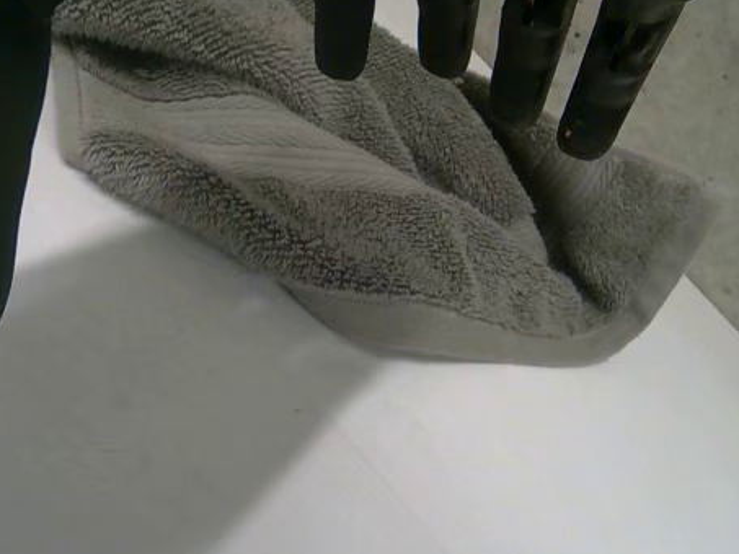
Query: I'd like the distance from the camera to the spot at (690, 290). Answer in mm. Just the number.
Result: 635
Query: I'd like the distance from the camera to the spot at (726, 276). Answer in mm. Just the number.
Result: 649
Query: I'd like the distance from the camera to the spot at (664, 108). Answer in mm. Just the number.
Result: 628
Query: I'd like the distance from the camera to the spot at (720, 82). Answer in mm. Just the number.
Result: 604
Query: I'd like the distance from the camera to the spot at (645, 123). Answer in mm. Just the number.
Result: 639
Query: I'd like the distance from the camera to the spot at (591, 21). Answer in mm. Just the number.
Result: 631
